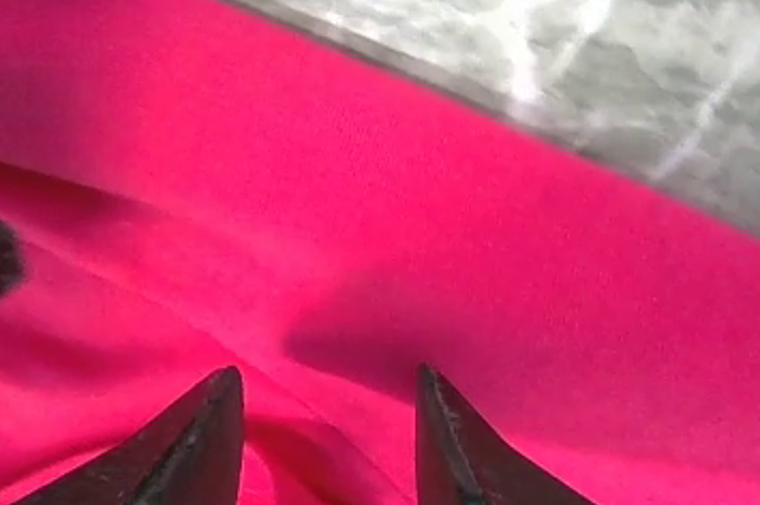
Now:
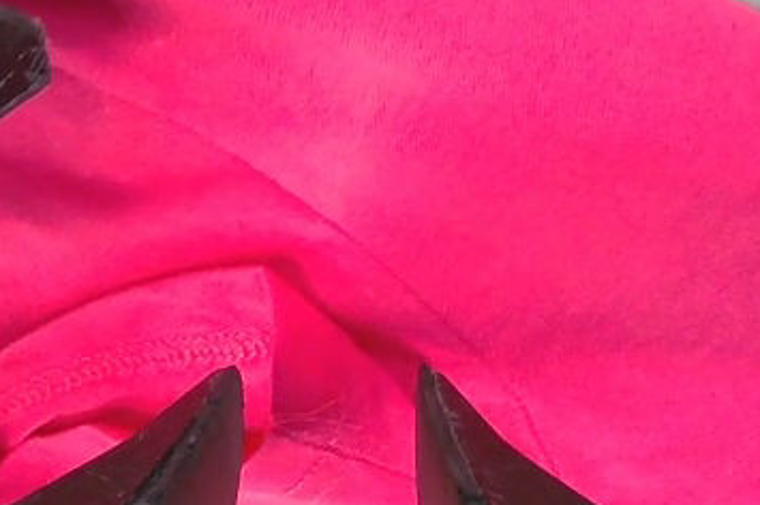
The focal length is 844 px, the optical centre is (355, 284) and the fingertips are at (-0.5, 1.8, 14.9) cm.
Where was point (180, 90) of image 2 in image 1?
[155, 272]
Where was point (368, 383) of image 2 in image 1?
out of view
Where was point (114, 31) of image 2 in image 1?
[90, 213]
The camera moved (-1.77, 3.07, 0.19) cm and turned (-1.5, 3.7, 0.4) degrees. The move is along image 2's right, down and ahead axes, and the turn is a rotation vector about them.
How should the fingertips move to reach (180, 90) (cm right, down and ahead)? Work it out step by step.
Match in image 1: (155, 272)
Lens distortion: small
Without the rotation = (155, 272) rotated by (1.5, -3.7, -0.4) degrees = (96, 251)
Parallax in y = 251 − 90 = 161 px
Pixels from centre = 251 − 284 = -33 px
Depth = (focal length × move down − pixels from centre × move ahead) / parallax = (844 × 3.07 − (-33) × 0.19) / 161 = (2591.08 − (-6.27)) / 161 = 2597.35 / 161 = 16.1 cm
Right of the camera = (x − centre x) × depth / focal length = (180 − 355) × 16.1 / 844 = -3.3 cm
Down from the camera = (y − centre y) × depth / focal length = (90 − 284) × 16.1 / 844 = -3.7 cm
Offset = (right, down, depth) − fingertips = (-3.3, -3.7, 16.1) − (-0.5, 1.8, 14.9) = (-2.8, -5.5, 1.2) cm
Between the fingers? no
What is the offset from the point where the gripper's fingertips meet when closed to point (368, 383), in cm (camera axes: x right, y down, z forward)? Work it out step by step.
Match in image 1: out of view, so can't triangulate
Depth by eye ≈ 18.3 cm
Right of the camera = (x − centre x) × depth / focal length = (368 − 355) × 18.3 / 844 = 0.3 cm
Down from the camera = (y − centre y) × depth / focal length = (383 − 284) × 18.3 / 844 = 2.1 cm
Offset = (right, down, depth) − fingertips = (0.3, 2.1, 18.3) − (-0.5, 1.8, 14.9) = (0.8, 0.3, 3.4) cm
Between the fingers? no
